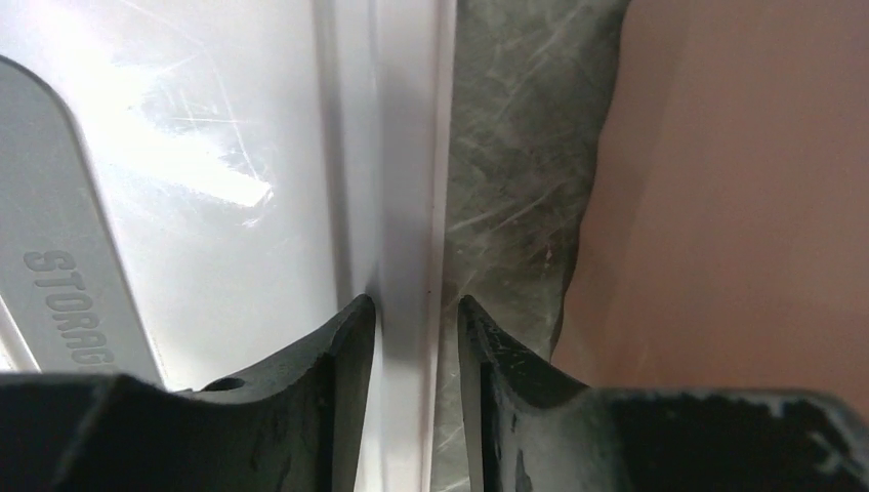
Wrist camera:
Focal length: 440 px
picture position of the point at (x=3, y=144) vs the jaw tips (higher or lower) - higher
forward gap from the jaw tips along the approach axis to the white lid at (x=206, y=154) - 1.9 centimeters
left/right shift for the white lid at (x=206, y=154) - left by 5.9 centimeters
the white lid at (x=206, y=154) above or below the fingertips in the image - above
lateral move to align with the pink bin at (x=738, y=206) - right by 6.3 centimeters
